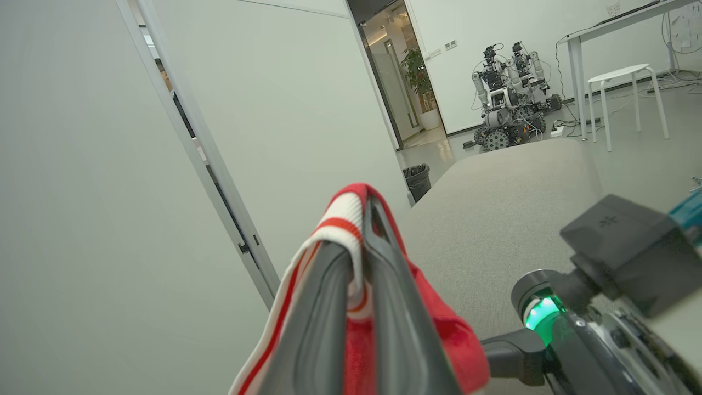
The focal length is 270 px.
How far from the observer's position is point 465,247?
57.3cm

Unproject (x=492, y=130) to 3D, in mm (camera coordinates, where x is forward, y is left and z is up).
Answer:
(2510, -1325, 551)

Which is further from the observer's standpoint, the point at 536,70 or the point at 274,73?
the point at 536,70

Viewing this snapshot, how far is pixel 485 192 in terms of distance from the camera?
79.8 centimetres

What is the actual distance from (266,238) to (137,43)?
623 mm

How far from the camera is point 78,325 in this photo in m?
0.493

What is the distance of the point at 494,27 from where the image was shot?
3153mm

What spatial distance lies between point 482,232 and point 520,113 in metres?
2.496

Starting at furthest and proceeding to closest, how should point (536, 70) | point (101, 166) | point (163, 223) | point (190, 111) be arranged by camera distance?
point (536, 70)
point (190, 111)
point (163, 223)
point (101, 166)

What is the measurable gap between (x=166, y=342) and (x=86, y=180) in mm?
399

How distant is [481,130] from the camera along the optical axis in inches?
104.30

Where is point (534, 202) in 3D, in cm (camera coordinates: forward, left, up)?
(64.2, -44.3, -3.2)

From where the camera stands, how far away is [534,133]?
8.253 feet

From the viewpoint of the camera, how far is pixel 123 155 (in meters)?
0.600

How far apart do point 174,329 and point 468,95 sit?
156.36 inches

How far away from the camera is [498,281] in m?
0.453

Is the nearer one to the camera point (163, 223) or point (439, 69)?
point (163, 223)

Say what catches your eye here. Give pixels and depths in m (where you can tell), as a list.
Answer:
- seat (493, 214): 0.656 m
- white stool (620, 73)
